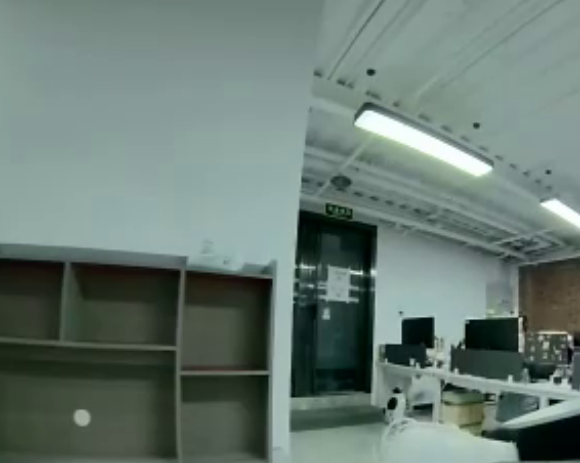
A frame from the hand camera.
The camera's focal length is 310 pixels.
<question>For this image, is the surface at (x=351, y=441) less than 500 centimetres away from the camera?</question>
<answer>Yes</answer>
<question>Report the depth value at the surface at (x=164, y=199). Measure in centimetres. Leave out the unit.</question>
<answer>100.9</answer>
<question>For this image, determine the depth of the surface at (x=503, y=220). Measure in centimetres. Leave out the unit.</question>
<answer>356.2</answer>
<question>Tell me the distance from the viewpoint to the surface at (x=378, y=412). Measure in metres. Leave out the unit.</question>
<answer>3.303</answer>
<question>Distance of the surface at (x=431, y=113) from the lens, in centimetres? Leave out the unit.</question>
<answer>239.9</answer>
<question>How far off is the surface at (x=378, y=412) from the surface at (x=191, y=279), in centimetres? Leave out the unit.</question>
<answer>344.3</answer>
